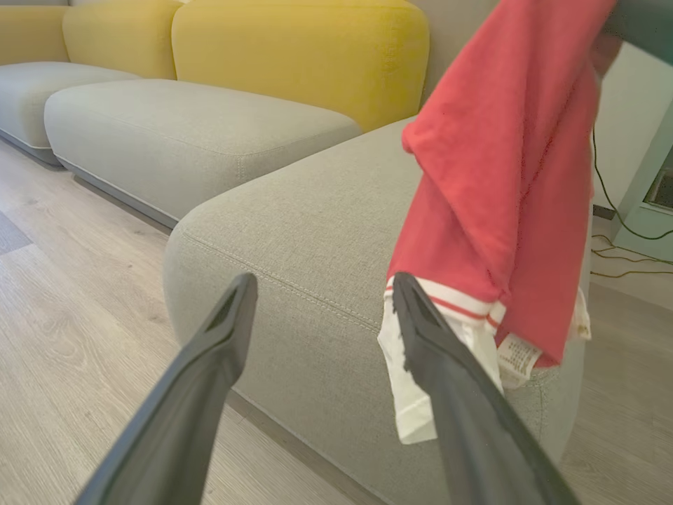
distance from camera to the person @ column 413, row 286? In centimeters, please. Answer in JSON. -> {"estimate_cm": null}
